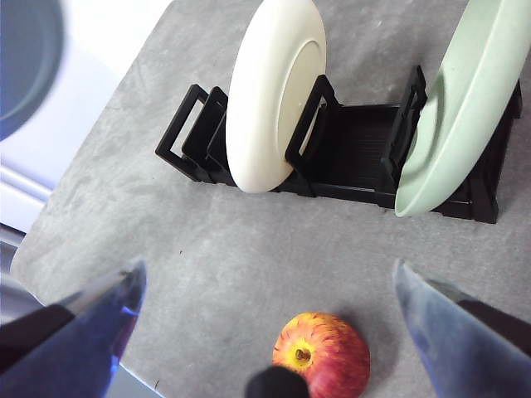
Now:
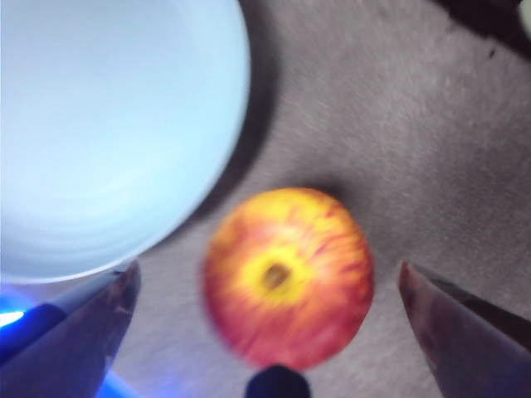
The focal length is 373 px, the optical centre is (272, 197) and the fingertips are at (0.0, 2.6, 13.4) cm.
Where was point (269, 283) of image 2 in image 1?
[297, 358]
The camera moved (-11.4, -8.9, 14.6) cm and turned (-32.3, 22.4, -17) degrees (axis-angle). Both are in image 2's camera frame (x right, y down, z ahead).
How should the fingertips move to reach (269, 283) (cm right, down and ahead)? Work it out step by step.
Same point in image 1: (297, 358)
Lens distortion: small
Without the rotation = (297, 358) rotated by (32.3, -22.4, 17) degrees = (131, 119)
Parallax in y = 119 − 283 = -164 px
Pixels from centre = 119 − 197 = -78 px
Depth = (focal length × move down − pixels from centre × move ahead) / parallax = (373 × (-8.9) − (-78) × 14.6) / (-164) = (-3319.7 − (-1138.8)) / (-164) = -2180.9 / (-164) = 13.3 cm
Right of the camera = (x − centre x) × depth / focal length = (269 − 272) × 13.3 / 373 = -0.1 cm
Down from the camera = (y − centre y) × depth / focal length = (283 − 197) × 13.3 / 373 = 3.1 cm
Offset = (right, down, depth) − fingertips = (-0.1, 3.1, 13.3) − (0.0, 2.6, 13.4) = (-0.1, 0.5, -0.1) cm
Is that point where the fingertips would close? yes
